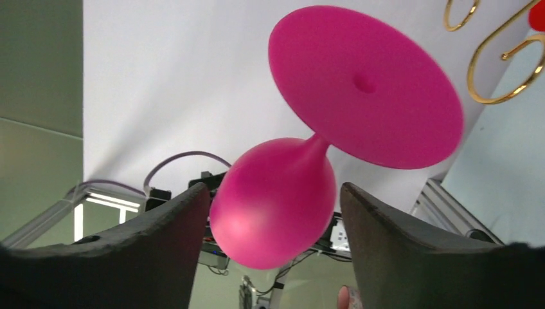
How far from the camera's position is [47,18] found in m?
0.738

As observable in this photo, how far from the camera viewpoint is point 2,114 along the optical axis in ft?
2.799

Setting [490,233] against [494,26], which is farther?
[494,26]

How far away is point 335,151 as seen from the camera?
2.398 feet

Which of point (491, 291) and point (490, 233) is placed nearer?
point (491, 291)

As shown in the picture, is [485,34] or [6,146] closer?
[485,34]

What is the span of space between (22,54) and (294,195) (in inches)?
39.74

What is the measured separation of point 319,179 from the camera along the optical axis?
150mm

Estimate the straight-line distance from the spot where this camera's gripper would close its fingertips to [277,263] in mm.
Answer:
64

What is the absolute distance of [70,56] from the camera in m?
0.771

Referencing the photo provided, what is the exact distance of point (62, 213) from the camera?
2.335 ft

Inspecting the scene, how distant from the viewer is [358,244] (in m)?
0.117

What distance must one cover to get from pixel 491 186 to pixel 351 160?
0.989ft

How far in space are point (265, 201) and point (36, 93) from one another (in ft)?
3.263

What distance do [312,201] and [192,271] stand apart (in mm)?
70

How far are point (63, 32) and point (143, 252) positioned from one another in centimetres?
93.5

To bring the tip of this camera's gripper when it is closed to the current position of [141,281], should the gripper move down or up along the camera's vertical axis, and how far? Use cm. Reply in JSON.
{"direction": "down", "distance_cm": 1.7}

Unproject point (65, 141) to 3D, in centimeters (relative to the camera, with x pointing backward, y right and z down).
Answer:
(-87.5, -67.0, -4.3)

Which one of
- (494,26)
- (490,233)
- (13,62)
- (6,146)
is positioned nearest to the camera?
(490,233)

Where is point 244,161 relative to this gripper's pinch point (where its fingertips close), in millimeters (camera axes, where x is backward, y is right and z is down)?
(-20, -18, -14)

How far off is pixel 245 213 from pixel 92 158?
0.782 m

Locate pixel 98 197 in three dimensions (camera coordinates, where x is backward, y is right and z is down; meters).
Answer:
(-0.779, -0.501, 0.122)

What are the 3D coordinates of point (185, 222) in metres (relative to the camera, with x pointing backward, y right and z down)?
(-0.111, -0.036, 0.027)

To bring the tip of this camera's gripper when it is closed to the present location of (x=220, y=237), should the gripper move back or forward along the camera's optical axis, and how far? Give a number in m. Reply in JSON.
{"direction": "forward", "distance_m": 0.043}

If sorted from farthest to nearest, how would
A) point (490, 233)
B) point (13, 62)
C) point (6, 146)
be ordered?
point (6, 146) > point (13, 62) > point (490, 233)

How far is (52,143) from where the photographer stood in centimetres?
88.4

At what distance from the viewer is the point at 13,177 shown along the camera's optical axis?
94.7 cm
